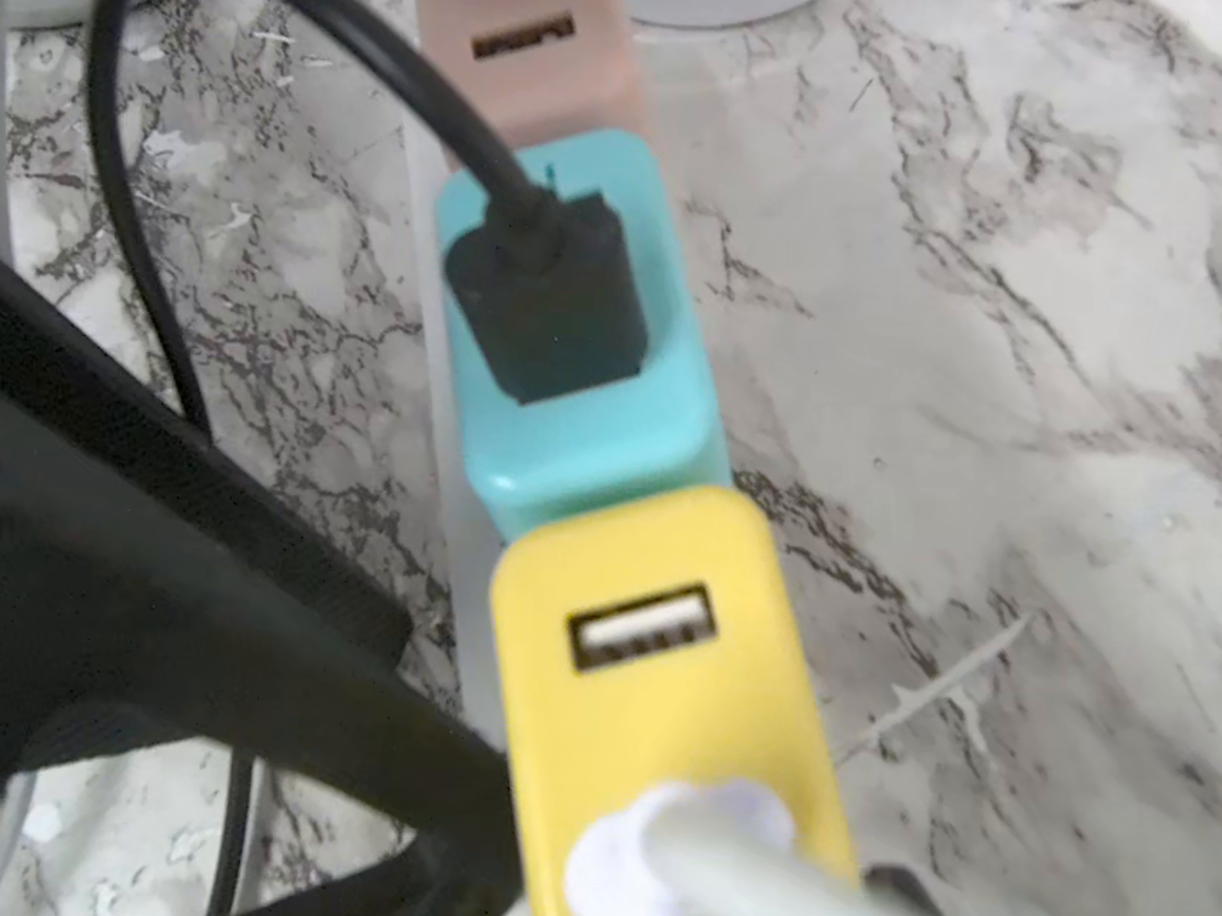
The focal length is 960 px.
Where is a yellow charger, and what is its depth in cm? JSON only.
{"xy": [656, 681], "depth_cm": 9.1}
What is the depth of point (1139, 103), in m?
0.189
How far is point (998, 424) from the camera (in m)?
0.163
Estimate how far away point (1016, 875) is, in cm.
13.4
